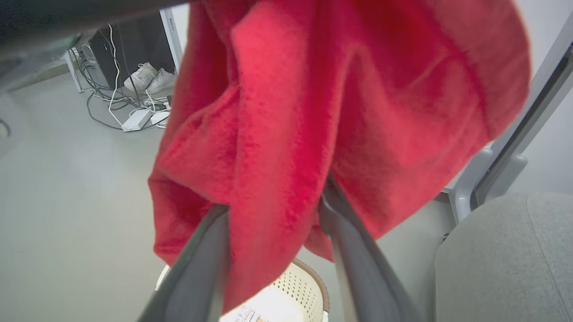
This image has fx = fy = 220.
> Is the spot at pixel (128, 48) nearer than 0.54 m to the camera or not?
no
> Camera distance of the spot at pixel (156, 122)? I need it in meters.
1.160 m
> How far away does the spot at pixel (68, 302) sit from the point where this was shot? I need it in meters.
0.503 m
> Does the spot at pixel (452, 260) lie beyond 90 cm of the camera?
no
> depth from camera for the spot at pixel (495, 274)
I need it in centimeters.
27.1 cm
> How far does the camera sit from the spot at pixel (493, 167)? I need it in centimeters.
57.6 cm
